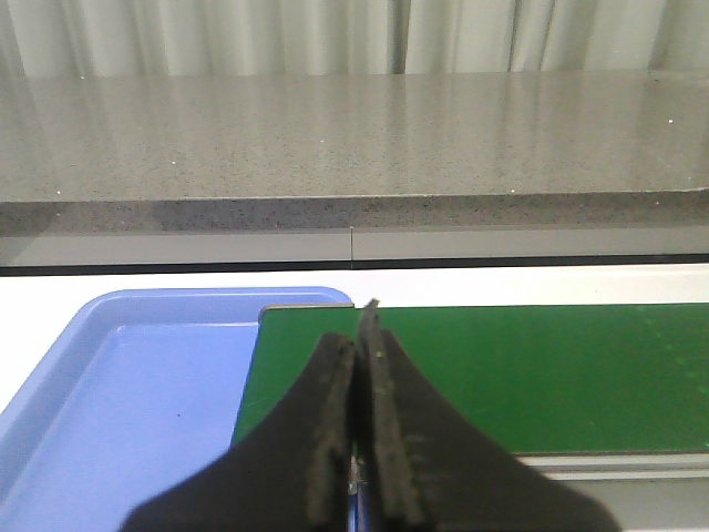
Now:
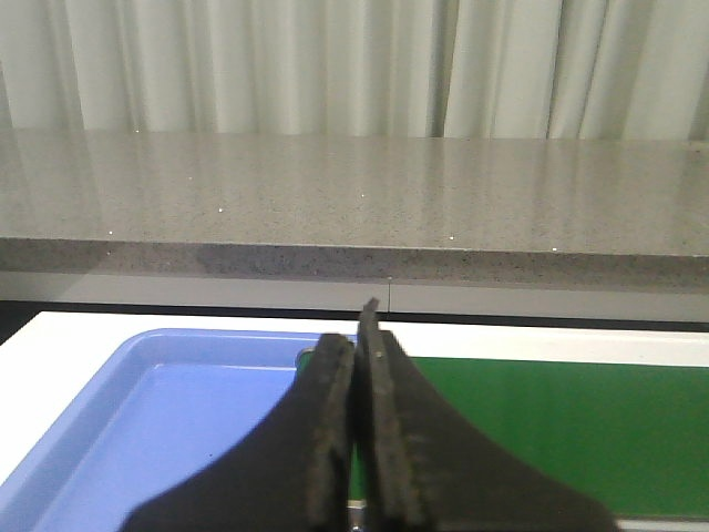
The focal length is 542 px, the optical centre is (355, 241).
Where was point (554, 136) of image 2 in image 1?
[516, 69]
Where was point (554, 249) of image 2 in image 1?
[512, 191]
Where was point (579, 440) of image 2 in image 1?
[532, 381]
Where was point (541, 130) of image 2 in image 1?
[503, 62]
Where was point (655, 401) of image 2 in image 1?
[604, 339]
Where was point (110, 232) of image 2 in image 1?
[58, 191]
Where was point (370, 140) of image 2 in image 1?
[329, 79]
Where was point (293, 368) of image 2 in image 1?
[256, 323]
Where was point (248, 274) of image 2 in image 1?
[207, 229]
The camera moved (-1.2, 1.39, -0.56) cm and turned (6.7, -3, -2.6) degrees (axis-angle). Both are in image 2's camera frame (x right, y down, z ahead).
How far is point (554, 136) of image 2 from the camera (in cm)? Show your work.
In image 1: (516, 69)
Lens distortion: small
Without the rotation = (516, 69) rotated by (-6.7, 3, 2.6) degrees = (548, 142)
Shift in x = 548 − 554 = -6 px, too small to triangulate
Estimated depth ≈ 114.9 cm
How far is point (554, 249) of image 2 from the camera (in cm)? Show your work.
In image 1: (512, 191)
Lens distortion: small
Without the rotation = (512, 191) rotated by (-6.7, 3, 2.6) degrees = (543, 262)
Shift in y = 262 − 249 = 13 px
Pixels from centre = 262 − 241 = 21 px
Depth = (focal length × move down − pixels from centre × move ahead) / shift = (542 × 1.39 − 21 × (-0.56)) / 13 = (753.38 − (-11.76)) / 13 = 765.14 / 13 = 58.9 cm
